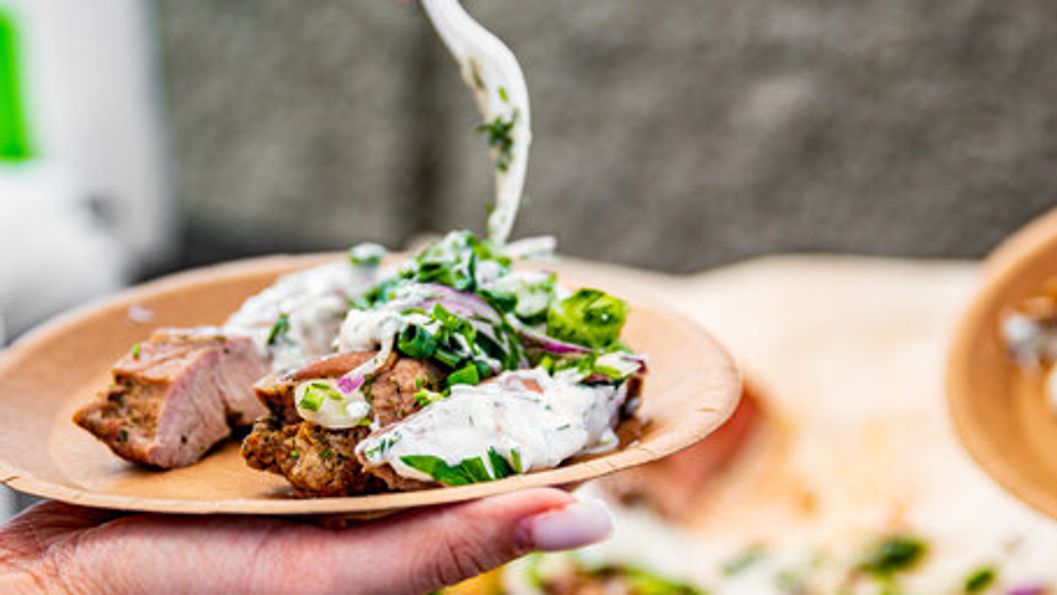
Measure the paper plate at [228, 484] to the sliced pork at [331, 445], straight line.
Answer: The paper plate at [228, 484] and the sliced pork at [331, 445] are 36mm apart.
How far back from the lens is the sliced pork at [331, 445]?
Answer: From where the picture was taken, the sliced pork at [331, 445] is about 386mm away.
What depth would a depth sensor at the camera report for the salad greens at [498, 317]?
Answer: The picture puts the salad greens at [498, 317] at a depth of 416mm.
